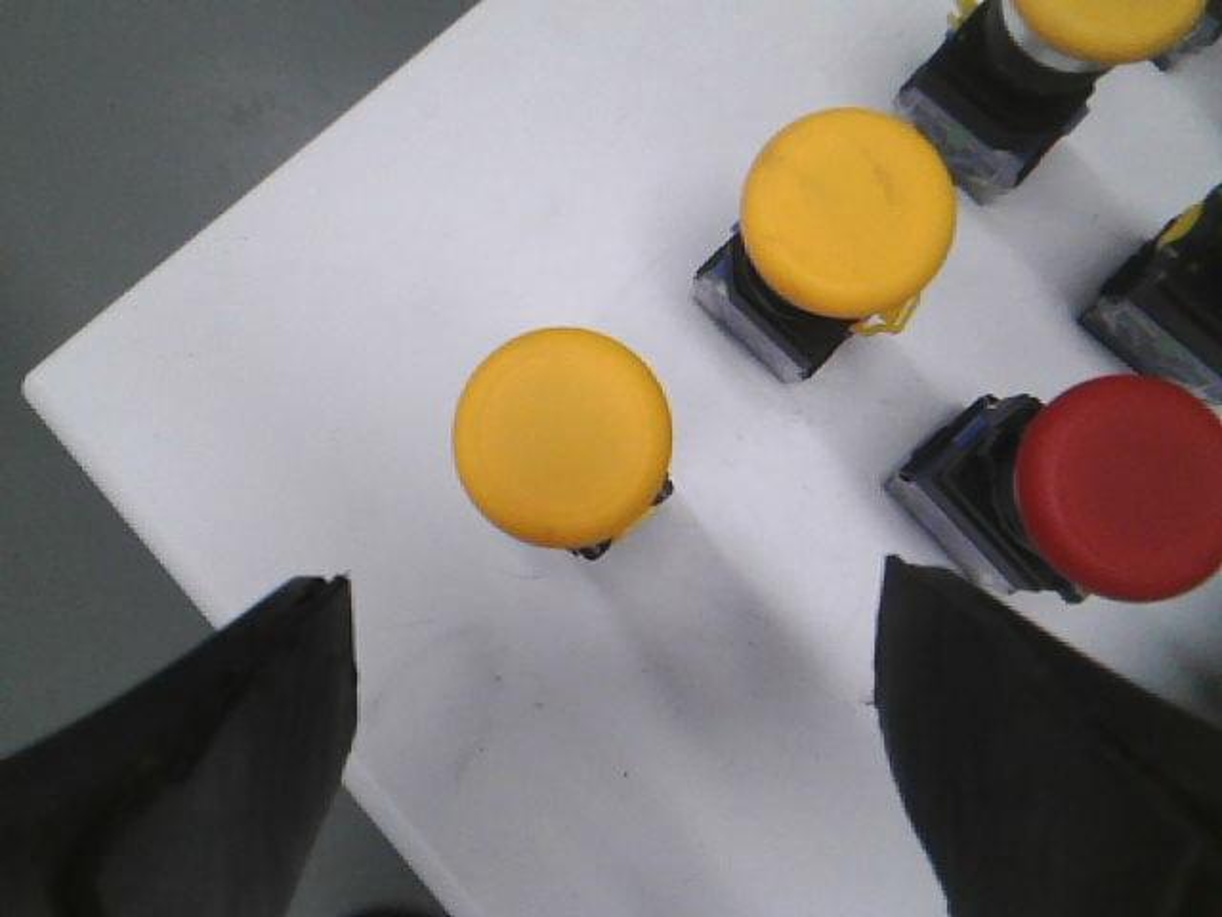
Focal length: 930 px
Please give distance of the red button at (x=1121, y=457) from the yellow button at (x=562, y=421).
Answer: Approx. 9.5 cm
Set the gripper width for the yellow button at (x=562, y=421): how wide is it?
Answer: Approx. 3.7 cm
